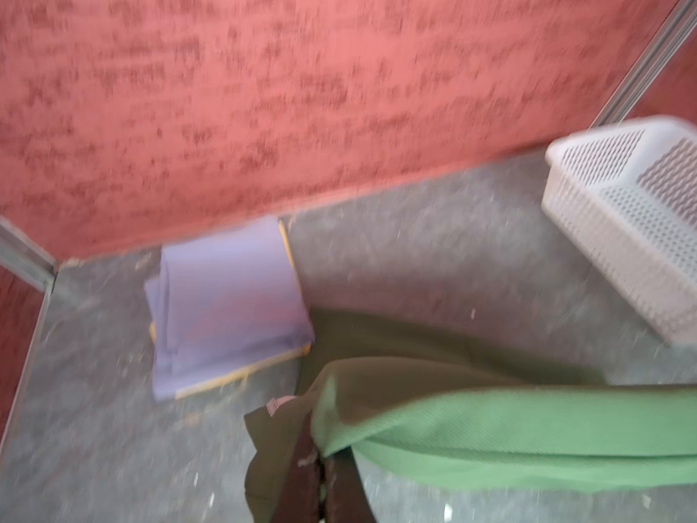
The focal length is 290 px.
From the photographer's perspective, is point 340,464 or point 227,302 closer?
point 340,464

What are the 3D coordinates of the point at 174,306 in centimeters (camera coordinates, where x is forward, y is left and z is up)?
(37.1, 23.3, -5.6)

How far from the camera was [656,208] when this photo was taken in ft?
1.950

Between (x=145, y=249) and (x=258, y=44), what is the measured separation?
1.260ft

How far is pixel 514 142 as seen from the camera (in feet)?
2.238

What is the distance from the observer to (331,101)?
45.9 cm

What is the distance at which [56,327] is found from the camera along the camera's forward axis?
0.425 meters

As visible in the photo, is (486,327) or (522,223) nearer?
(486,327)

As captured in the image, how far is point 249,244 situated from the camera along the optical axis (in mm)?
451

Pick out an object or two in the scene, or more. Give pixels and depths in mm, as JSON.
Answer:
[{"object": "lavender-grey skirt", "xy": [223, 299], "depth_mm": 398}, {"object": "mustard yellow skirt", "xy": [240, 373], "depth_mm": 404}]

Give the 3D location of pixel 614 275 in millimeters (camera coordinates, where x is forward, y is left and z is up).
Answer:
(499, -408, -20)

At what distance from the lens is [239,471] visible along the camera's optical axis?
1.129 ft

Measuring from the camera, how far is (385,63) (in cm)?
44.4

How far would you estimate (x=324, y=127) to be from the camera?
1.606 feet

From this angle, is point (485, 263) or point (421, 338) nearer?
point (421, 338)

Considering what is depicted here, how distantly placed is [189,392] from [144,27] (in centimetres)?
42.5

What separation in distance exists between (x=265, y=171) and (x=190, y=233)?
0.613 feet

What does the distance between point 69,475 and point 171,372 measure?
0.168m
